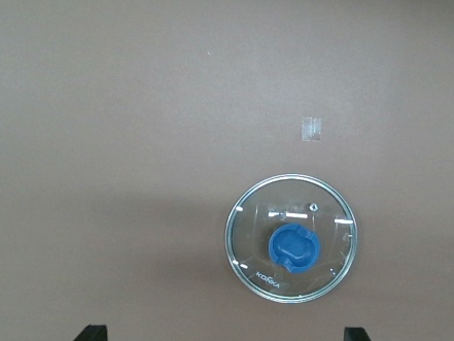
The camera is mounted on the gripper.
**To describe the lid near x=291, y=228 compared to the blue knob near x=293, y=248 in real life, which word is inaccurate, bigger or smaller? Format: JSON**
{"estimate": "smaller"}

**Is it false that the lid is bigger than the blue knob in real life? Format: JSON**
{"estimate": "no"}

